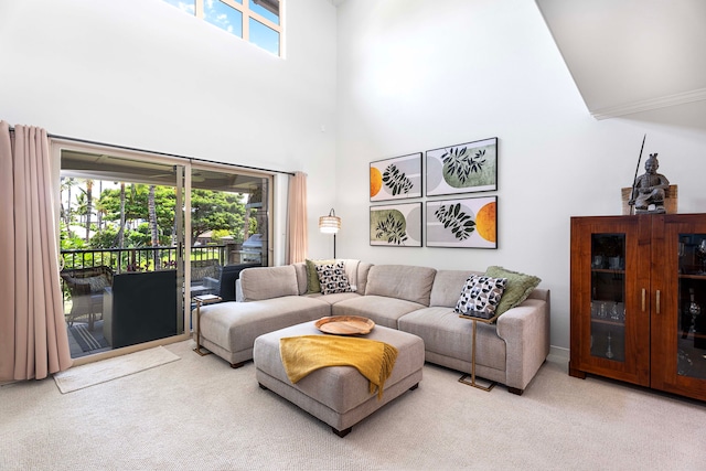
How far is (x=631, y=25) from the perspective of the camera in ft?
5.91

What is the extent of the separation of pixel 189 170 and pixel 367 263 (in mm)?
2543

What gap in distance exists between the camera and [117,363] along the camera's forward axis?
309 centimetres

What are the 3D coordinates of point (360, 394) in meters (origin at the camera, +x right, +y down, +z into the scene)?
(0.04, 0.97, 2.01)

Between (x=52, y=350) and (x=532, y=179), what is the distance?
15.3 ft

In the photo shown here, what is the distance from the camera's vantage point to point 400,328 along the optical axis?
125 inches

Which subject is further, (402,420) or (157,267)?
(157,267)

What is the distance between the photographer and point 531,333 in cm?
263

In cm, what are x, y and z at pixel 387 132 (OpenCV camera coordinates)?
(48, -143, 459)

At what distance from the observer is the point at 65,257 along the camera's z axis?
315cm

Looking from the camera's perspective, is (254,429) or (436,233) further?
(436,233)

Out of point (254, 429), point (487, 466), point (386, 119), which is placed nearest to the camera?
point (487, 466)

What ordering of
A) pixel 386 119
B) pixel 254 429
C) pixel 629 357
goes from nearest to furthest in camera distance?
pixel 254 429
pixel 629 357
pixel 386 119

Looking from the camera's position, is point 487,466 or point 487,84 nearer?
point 487,466

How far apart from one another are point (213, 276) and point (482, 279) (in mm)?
3228

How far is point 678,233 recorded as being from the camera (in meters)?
2.35

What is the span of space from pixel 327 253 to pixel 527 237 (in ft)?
9.44

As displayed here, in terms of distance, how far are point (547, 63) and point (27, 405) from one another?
522cm

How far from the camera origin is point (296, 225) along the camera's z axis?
4645mm

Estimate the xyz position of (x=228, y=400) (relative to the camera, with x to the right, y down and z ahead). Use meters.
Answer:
(-0.91, 1.22, 2.43)

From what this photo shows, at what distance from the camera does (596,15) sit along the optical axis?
1.75 m

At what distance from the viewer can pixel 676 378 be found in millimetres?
2359

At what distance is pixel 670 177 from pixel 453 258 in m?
2.01
